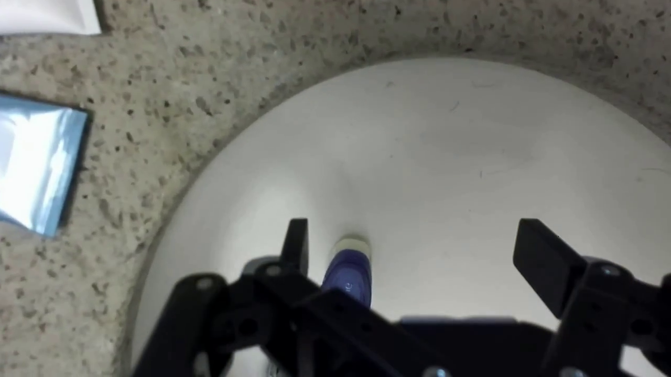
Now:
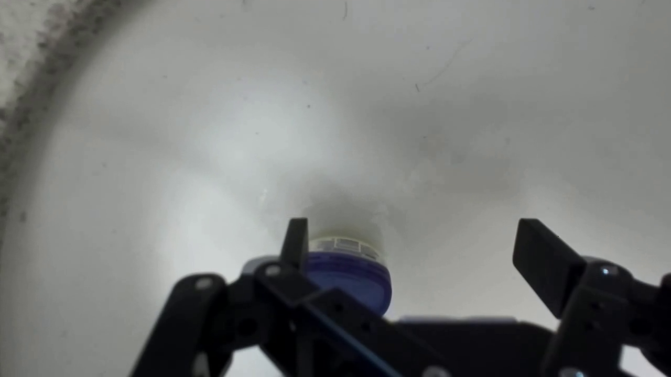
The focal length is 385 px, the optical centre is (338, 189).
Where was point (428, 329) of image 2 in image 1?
on the gripper
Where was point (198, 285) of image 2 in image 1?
on the gripper
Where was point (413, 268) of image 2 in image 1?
[419, 304]
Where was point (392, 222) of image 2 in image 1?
[417, 265]
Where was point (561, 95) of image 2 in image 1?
[587, 222]
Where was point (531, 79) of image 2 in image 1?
[570, 203]
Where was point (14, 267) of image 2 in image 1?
[167, 235]
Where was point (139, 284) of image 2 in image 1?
[208, 247]
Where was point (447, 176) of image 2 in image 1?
[474, 247]
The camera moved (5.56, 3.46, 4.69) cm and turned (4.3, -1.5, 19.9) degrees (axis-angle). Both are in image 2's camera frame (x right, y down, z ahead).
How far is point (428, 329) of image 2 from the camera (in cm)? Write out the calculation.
In image 1: it moves with the camera, so can't triangulate
Depth by eye ≈ 9.4 cm
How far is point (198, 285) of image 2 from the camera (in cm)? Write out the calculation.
In image 1: it moves with the camera, so can't triangulate
Depth by eye ≈ 10.5 cm
